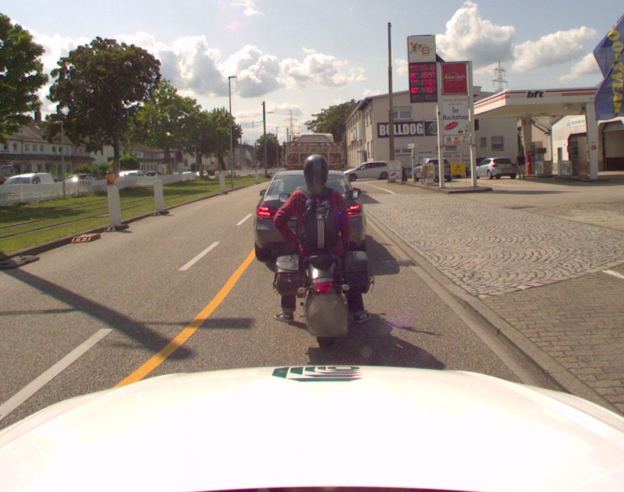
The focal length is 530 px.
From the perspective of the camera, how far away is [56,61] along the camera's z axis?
128ft

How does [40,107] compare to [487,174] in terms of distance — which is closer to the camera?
[40,107]

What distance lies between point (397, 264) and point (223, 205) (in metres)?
13.8

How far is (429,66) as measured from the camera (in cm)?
2455

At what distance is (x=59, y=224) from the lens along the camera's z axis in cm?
1652

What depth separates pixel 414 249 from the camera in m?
9.38

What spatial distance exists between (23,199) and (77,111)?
14901 millimetres

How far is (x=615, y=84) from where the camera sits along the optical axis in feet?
52.9

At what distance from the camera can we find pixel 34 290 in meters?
7.32

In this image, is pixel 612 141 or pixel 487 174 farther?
pixel 612 141

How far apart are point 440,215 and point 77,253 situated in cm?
891

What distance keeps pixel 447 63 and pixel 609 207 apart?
12.4m

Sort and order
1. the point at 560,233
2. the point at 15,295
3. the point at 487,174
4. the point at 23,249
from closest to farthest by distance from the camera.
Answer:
the point at 15,295, the point at 560,233, the point at 23,249, the point at 487,174

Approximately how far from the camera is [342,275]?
4685 millimetres

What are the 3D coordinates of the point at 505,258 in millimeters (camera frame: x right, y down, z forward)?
(2887, 149, 8103)

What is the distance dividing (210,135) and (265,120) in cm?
883

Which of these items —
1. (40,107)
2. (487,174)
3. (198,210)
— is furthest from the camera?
(487,174)

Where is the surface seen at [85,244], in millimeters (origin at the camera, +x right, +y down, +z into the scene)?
(-5043, -74, 11953)

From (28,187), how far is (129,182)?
597 inches

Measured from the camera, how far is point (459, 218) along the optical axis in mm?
13496

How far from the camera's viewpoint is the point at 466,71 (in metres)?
24.6

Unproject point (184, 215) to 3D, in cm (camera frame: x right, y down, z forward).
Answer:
(-426, -104, 1773)

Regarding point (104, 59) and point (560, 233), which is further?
point (104, 59)
